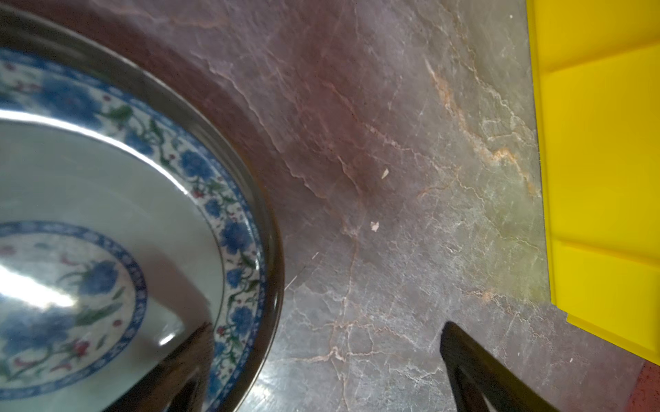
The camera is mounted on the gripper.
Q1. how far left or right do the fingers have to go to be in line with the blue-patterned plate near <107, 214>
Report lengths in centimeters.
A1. left 7.2 centimeters

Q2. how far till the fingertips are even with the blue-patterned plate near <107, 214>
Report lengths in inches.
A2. 0.3 inches

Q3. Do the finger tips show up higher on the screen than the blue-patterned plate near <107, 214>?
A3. no

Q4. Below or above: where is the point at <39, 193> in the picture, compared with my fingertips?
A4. above

